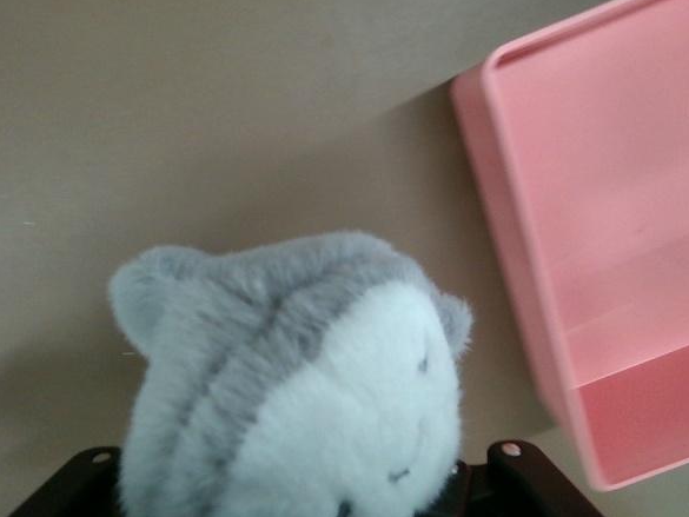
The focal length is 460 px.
Note to self: check how much farther the point at column 495, row 94 is from the camera than the point at column 269, row 512. Report lengths in meters. Return JSON.
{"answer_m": 0.153}
How far away does the point at column 450, row 421 sit from the point where this was shot? Report lengths in meters. Return JSON.
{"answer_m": 0.096}
Identify whichever of the point at column 110, row 245 and the point at column 196, row 287 lies farther from the camera. Return JSON.
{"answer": "point at column 110, row 245"}
